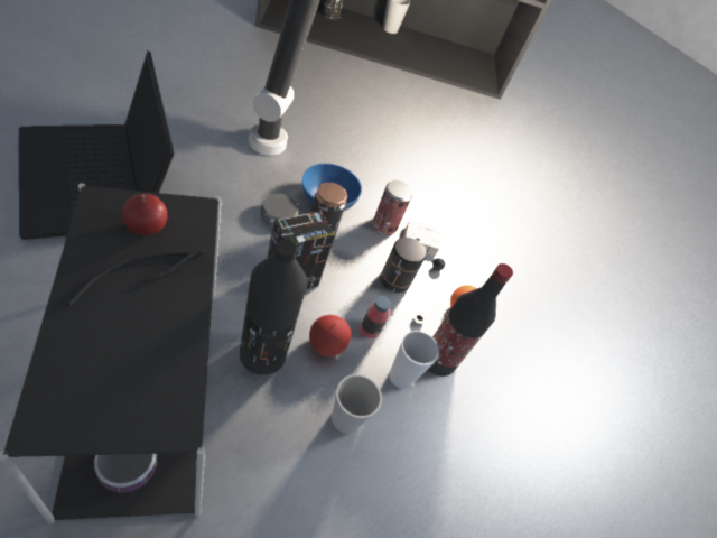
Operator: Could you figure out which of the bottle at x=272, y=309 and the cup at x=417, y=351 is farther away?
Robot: the cup
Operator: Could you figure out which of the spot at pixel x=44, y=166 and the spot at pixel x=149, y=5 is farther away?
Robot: the spot at pixel x=149, y=5
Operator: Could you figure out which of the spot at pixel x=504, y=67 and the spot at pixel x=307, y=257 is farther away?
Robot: the spot at pixel x=504, y=67
